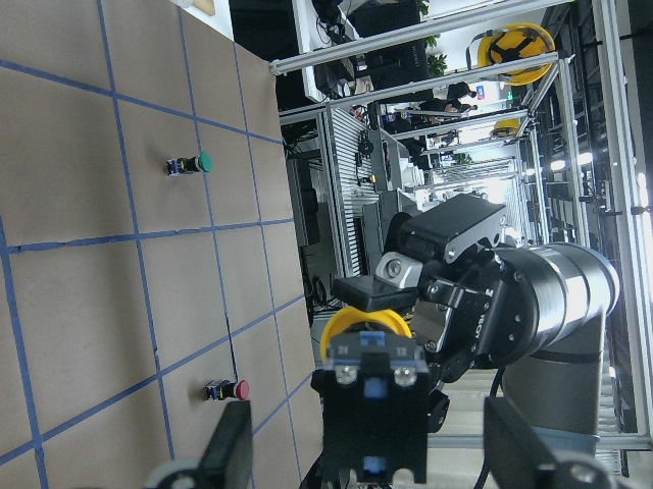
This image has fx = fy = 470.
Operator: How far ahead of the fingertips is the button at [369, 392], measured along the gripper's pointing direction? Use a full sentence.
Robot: The approach depth from the fingertips to the button at [369, 392] is about 5.0 centimetres.
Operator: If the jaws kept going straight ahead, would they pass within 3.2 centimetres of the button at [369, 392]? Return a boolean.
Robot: True
